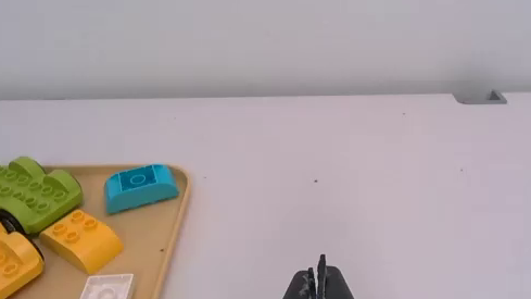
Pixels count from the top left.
With the photo rotated by one half turn, is the green block at (28, 199) to the left or right of the blue block at (149, 184)?
Right
In a copy of this image mirrored top-to-bottom, is the green block at (28, 199) to the right or left of the blue block at (149, 184)?
Left
